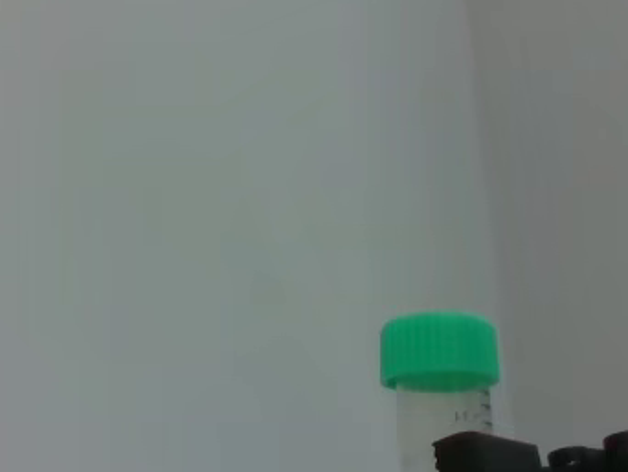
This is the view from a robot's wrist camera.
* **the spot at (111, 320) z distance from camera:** 19.6 inches.
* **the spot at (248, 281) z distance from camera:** 22.5 inches.
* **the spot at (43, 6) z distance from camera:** 20.5 inches.
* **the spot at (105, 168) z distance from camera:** 20.5 inches.
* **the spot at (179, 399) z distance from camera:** 20.3 inches.
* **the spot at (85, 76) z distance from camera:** 20.8 inches.
